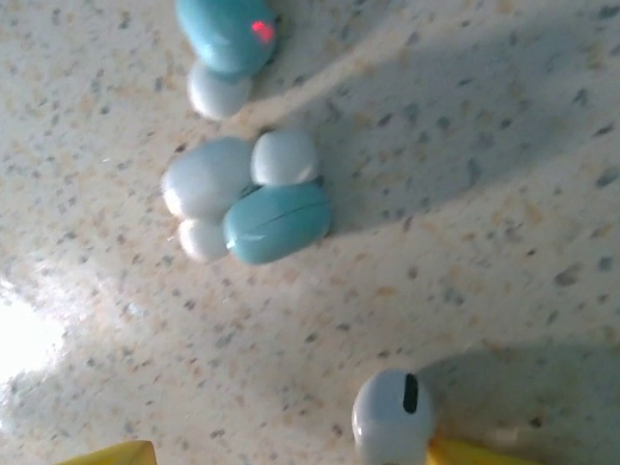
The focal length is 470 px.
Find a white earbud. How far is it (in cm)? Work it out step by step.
Location: (390, 435)
Opposite edges: (355, 445), (428, 445)
Size in the image = 428 − 355 = 73 px
Actual size ≈ 1.3 cm
Distance from the camera = focal length × actual size ÷ size in the image = 470 × 1.3 ÷ 73 = 8.4 cm
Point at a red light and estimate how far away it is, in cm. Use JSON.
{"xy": [262, 30], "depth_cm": 8.4}
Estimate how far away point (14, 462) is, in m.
0.18
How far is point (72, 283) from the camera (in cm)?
13.9
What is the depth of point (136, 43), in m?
0.11
